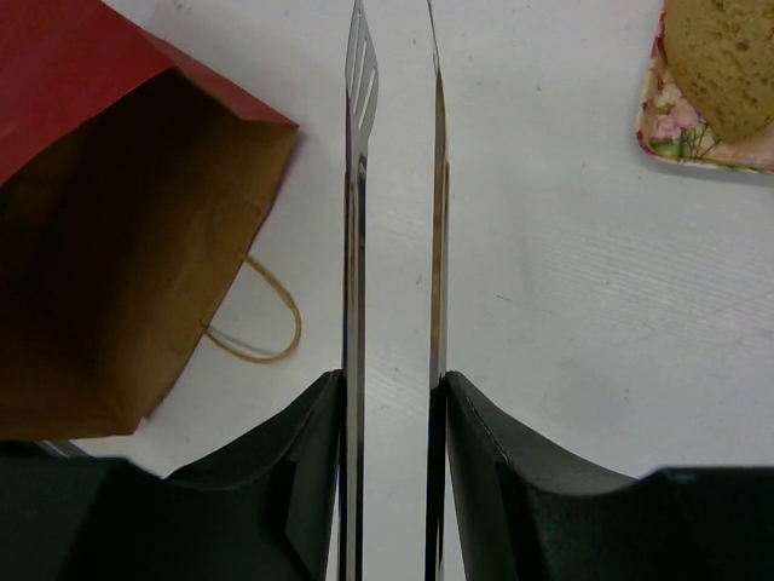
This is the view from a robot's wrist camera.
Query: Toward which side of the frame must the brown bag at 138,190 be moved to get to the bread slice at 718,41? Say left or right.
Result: right
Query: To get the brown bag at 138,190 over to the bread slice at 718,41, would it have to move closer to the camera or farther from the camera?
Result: closer
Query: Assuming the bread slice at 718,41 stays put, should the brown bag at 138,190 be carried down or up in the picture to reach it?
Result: up
